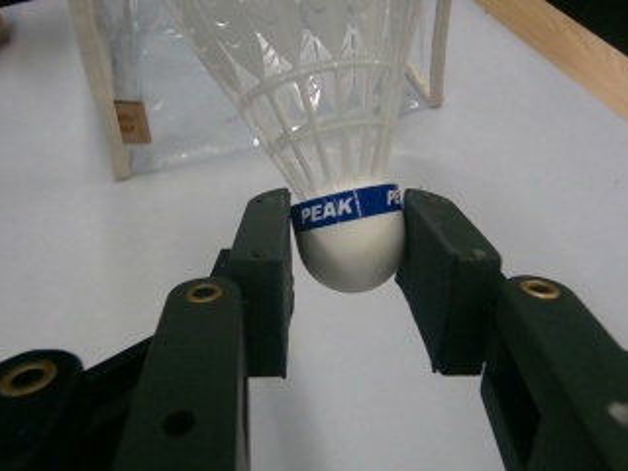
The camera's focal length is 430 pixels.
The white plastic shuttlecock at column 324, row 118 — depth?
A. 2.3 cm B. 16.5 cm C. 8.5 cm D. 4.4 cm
C.
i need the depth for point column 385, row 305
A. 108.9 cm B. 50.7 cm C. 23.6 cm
C.
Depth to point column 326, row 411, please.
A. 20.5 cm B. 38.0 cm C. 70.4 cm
A.
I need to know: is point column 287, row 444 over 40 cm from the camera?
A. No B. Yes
A.
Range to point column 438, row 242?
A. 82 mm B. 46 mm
A.
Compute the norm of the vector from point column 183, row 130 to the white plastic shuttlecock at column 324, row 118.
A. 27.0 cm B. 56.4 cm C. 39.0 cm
A.
